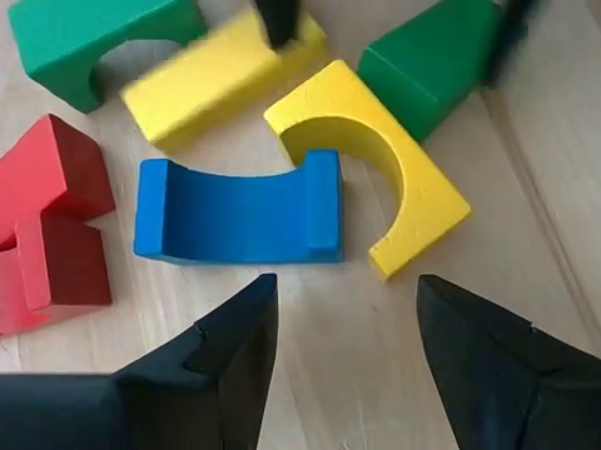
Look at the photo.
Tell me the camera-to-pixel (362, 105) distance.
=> 117 mm.
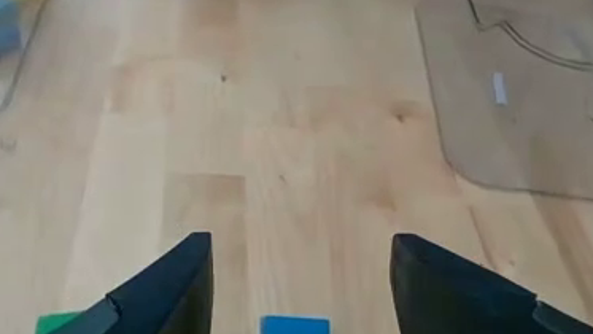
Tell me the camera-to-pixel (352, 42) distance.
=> 432 mm.
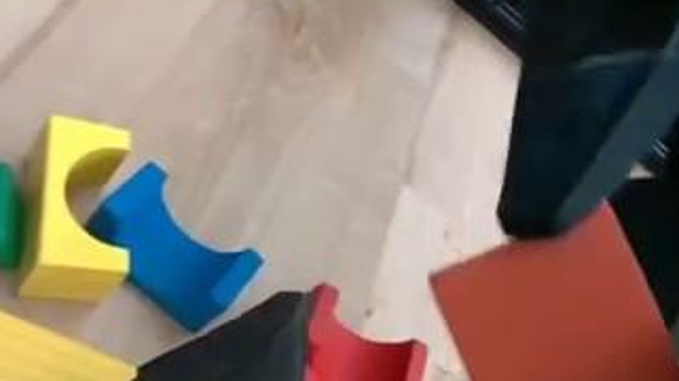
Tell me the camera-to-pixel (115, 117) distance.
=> 314 mm.
